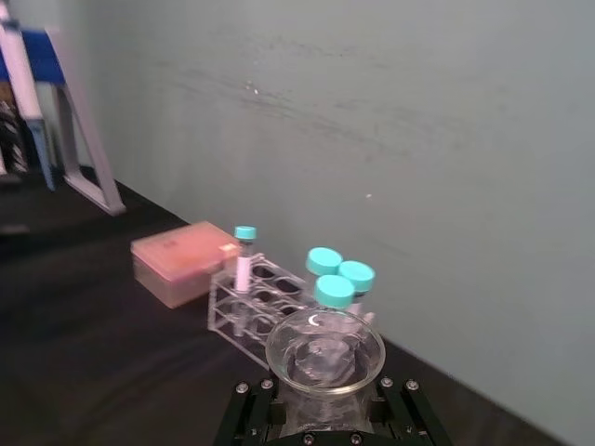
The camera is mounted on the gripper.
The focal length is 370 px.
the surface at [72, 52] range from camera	1.257 m
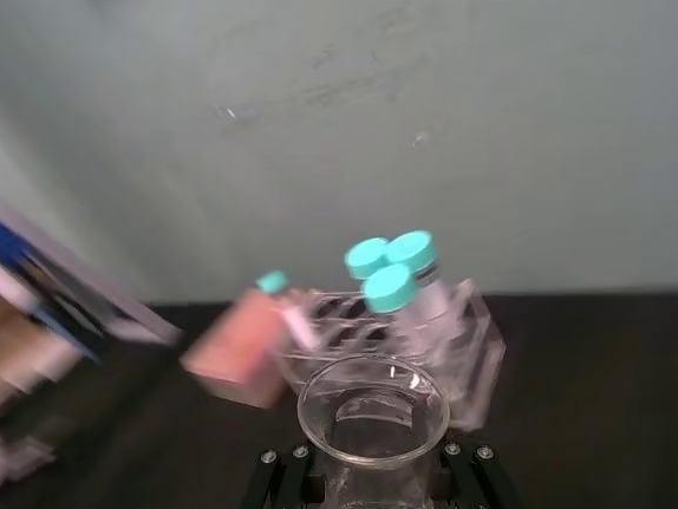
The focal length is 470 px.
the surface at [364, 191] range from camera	0.794 m
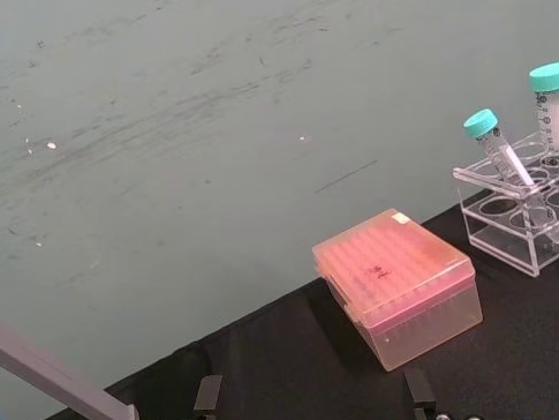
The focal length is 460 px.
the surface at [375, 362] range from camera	0.319 m
